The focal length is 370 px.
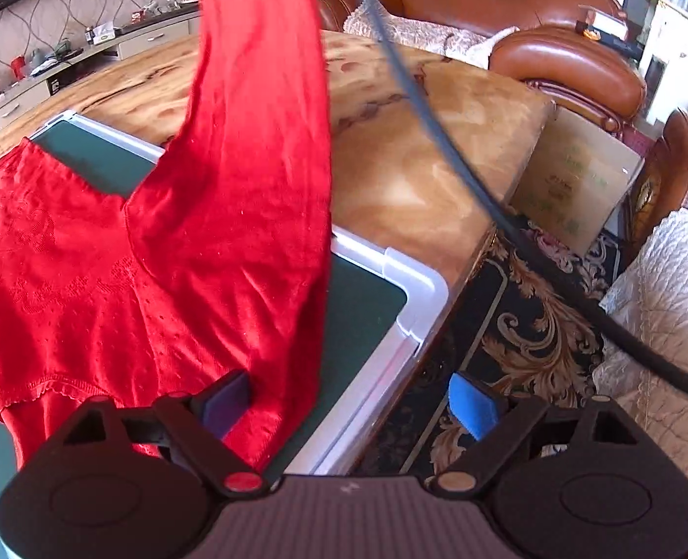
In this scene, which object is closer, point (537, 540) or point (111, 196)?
point (537, 540)

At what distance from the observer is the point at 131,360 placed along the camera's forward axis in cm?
15.8

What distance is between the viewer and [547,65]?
2.853 ft

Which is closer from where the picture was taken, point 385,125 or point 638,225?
point 385,125

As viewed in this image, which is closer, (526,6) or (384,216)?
(384,216)

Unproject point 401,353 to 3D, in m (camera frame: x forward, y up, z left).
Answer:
(0.176, -0.037, -0.028)

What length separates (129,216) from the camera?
0.212m

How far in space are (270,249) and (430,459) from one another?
0.538m

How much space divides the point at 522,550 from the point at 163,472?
0.214ft

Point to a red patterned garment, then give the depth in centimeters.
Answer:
(68, 280), 18.9 centimeters

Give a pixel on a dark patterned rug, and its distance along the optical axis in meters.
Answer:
(519, 339), 0.750 meters

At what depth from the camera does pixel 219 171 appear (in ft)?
0.779

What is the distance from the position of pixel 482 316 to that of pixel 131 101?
80.7 centimetres

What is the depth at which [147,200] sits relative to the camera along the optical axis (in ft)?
0.713

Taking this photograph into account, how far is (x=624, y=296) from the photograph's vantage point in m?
0.641

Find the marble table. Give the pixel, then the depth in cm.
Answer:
(411, 167), 30.9 cm

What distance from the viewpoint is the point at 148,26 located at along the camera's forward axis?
1.455m

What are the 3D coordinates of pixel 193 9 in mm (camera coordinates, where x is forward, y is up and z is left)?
(1630, 1648, 923)

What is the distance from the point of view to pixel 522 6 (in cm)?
115.4

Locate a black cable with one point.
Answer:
[445,143]

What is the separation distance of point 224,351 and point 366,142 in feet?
0.828
